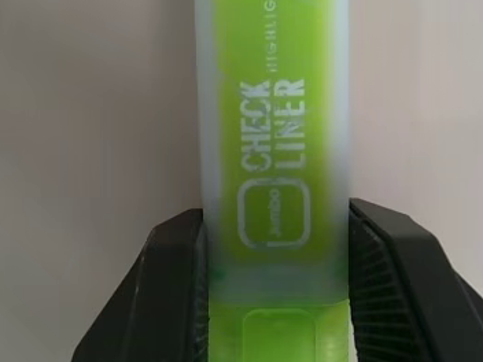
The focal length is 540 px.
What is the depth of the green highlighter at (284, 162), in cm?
8.2
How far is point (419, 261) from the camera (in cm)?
6.9
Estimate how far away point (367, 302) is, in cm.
7.8
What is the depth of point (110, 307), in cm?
6.8
